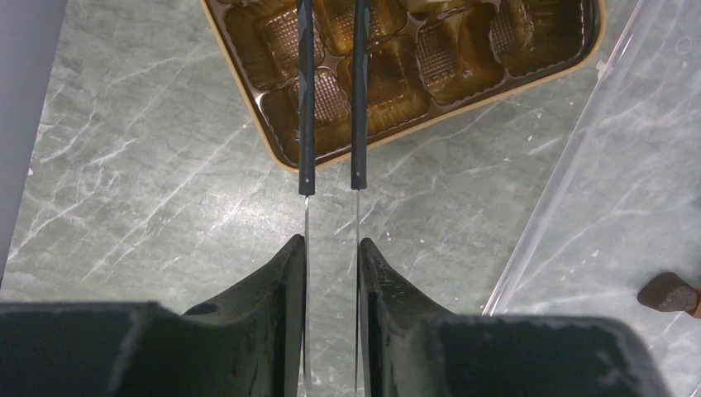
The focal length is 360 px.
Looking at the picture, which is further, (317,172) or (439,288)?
(439,288)

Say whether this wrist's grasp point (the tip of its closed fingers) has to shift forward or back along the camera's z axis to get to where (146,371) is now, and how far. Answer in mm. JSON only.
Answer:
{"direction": "back", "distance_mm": 112}

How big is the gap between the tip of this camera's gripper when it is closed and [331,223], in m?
0.11

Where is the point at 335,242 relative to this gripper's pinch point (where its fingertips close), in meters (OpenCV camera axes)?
(-0.005, 0.014, 0.118)

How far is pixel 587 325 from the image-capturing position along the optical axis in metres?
0.03

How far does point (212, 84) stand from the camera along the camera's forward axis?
0.760 feet

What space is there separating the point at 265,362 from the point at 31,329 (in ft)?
0.16

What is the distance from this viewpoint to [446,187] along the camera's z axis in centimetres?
25.6

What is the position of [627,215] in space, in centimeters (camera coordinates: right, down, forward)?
(21.0, 1.1, 26.6)

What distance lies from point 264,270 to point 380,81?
0.16 metres

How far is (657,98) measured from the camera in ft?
0.79

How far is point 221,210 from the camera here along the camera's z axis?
0.845 ft

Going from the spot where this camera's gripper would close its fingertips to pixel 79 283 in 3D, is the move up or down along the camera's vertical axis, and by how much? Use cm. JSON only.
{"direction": "down", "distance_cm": 4.6}

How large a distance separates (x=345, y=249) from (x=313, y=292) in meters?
0.04

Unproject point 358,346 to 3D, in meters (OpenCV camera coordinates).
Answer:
(0.007, 0.122, 0.298)

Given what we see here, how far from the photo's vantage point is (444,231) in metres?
0.27

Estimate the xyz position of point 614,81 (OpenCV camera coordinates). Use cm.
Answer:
(17.8, -8.0, 23.6)

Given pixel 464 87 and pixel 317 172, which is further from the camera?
pixel 317 172

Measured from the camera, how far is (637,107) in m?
0.24

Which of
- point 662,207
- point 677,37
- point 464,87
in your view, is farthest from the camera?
point 662,207

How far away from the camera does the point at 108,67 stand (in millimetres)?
227

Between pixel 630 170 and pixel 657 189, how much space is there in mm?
28

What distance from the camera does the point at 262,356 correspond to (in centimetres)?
7.2

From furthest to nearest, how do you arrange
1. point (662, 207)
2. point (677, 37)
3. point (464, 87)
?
point (662, 207) > point (677, 37) > point (464, 87)

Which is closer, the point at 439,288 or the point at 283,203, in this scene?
the point at 283,203

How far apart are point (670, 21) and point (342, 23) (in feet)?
0.69

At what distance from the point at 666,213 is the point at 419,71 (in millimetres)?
220
